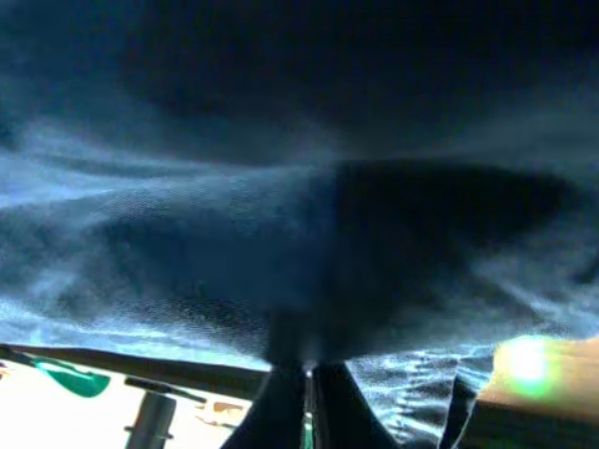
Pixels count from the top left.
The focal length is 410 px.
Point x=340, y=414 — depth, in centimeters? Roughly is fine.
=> 6
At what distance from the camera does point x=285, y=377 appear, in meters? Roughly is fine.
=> 0.08
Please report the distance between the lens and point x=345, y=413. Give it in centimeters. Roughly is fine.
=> 6
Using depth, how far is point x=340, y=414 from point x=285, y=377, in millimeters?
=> 15
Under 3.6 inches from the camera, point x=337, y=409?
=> Yes.
